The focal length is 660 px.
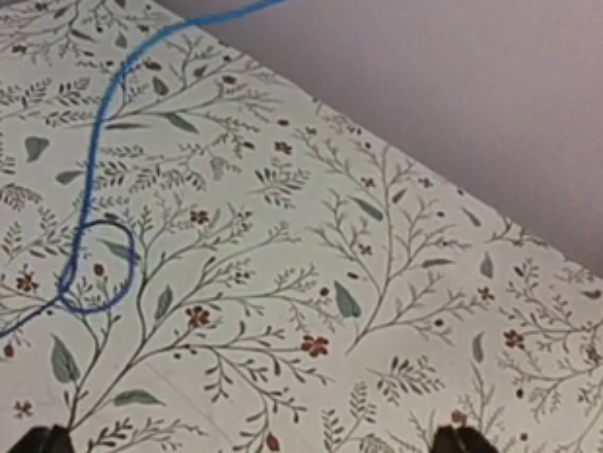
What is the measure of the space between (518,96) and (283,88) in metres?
0.231

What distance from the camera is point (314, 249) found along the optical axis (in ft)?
1.588

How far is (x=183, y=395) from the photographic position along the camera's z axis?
359 mm

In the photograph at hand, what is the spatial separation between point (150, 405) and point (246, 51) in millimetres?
489

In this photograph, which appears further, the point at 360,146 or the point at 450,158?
the point at 450,158

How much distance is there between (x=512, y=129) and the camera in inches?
24.48

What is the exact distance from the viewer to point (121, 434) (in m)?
0.328

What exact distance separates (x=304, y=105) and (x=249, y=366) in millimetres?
313

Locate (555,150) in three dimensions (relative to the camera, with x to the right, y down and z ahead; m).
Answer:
(0.246, -0.067, 0.608)

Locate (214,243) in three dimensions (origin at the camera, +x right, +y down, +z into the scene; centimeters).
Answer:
(-5.9, 1.2, 45.5)

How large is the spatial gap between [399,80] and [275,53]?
5.88 inches

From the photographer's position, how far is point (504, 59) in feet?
1.947

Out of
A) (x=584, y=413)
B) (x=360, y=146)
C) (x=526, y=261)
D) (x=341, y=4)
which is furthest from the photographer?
(x=341, y=4)

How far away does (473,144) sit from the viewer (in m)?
0.651

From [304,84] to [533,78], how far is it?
0.829ft

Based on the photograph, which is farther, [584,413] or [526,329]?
[526,329]

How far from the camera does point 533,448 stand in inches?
16.00

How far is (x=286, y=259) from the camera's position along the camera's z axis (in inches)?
18.34

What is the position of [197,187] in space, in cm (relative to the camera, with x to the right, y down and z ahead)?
(-7.8, -2.9, 49.1)

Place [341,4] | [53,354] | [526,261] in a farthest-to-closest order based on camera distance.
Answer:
[341,4] > [526,261] > [53,354]

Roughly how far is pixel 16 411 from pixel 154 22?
18.47 inches

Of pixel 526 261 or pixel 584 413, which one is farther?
pixel 526 261

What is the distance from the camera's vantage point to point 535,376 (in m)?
0.458
